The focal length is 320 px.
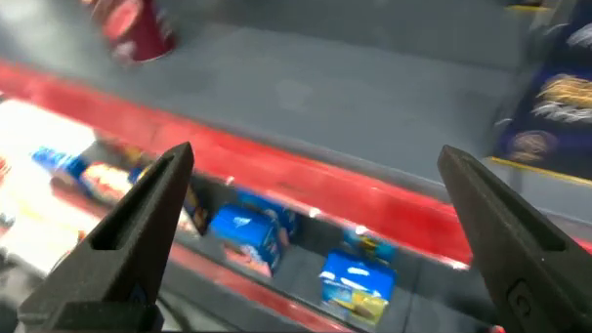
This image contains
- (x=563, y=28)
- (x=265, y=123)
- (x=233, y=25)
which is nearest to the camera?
(x=563, y=28)

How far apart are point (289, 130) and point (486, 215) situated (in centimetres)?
17.2

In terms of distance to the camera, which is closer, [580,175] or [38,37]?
[580,175]

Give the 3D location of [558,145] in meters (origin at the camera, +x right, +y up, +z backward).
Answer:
(0.148, 0.012, -0.178)

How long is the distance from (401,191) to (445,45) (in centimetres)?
17.9

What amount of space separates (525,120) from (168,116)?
0.262 m

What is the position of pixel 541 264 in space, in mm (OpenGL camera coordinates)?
(56, -22, -72)

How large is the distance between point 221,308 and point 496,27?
0.809 m

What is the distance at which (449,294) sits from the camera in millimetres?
548

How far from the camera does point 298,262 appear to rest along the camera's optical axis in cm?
61.2

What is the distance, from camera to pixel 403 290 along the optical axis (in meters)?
0.560

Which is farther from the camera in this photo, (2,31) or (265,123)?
(2,31)

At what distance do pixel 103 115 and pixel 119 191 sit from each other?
1.152 ft

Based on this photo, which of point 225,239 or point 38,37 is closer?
point 38,37

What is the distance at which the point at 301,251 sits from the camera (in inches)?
24.59

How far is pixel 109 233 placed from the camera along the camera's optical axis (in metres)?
0.080

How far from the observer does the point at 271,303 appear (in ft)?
2.012

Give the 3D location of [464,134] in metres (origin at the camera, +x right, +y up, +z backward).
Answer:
(0.121, 0.023, -0.228)

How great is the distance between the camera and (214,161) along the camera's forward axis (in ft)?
0.892

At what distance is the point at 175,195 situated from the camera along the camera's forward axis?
0.337 feet

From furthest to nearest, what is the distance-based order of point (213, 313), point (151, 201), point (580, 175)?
point (213, 313), point (580, 175), point (151, 201)

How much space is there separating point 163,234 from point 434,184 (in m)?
0.169

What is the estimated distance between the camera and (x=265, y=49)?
32.8cm
